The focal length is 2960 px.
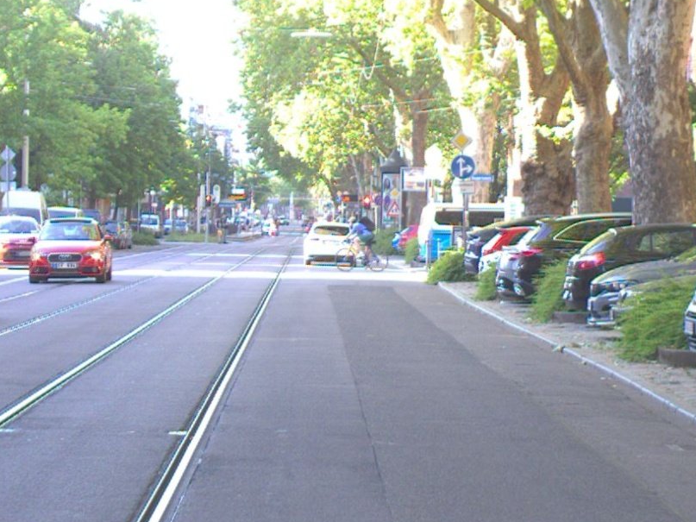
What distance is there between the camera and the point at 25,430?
65.9ft

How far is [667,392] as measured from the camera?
27.4 meters

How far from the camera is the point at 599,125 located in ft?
234

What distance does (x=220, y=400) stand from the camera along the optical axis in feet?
76.8

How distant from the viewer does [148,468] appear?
17364 mm
